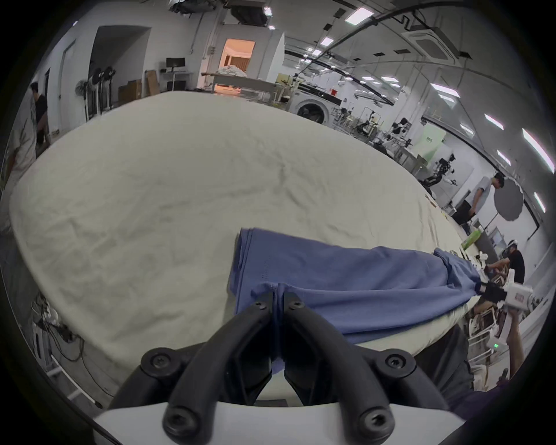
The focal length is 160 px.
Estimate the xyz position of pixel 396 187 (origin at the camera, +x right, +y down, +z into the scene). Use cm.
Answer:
(47.6, -14.0, 53.9)

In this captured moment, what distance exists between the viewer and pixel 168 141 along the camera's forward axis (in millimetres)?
260

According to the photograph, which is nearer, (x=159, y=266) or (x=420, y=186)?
(x=159, y=266)

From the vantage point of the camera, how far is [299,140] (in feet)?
1.561

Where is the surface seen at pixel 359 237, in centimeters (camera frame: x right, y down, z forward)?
(13.0, 2.4, 24.3)

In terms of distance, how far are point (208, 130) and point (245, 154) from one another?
0.150 m

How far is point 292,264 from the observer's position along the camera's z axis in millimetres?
142

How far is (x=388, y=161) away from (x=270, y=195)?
3.676 feet

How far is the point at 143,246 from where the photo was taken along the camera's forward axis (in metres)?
0.126

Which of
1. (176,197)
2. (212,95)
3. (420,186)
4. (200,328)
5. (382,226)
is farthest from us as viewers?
(420,186)

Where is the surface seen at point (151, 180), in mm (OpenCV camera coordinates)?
(-180, -61, 182)

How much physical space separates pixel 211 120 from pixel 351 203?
1.456 ft

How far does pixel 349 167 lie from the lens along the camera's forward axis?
458mm

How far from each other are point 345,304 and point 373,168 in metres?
0.639

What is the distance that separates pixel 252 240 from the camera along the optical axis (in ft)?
0.475

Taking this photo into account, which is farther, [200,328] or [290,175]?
[290,175]

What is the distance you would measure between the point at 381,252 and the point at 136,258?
30.7 cm

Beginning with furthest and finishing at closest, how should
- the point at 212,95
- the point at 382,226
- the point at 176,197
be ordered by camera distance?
the point at 212,95 → the point at 382,226 → the point at 176,197

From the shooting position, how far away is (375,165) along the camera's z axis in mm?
642

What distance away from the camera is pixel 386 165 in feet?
2.501

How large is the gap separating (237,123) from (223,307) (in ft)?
1.605

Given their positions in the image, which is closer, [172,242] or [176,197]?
[172,242]

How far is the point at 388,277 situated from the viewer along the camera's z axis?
0.614 ft
